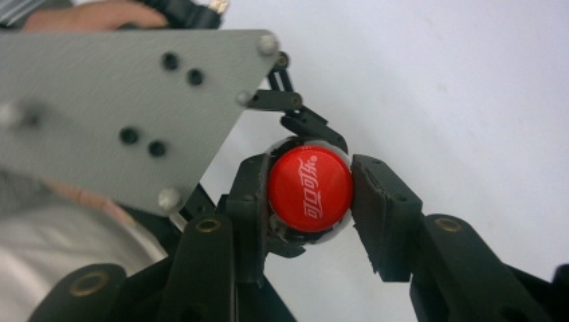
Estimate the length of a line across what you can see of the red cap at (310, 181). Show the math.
Physical size ≈ 3.1 cm
Opposite edges: (310, 144), (310, 232)
Apparent size = 232 - 144 = 88 px
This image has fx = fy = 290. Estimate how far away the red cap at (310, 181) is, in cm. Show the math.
Depth = focal length * physical size / apparent size = 290 * 3.1 / 88 = 10.2 cm
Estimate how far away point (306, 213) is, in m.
0.100
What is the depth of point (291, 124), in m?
0.177
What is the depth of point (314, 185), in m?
0.101
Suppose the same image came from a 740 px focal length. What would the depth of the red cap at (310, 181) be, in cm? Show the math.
Depth = focal length * physical size / apparent size = 740 * 3.1 / 88 = 26.1 cm
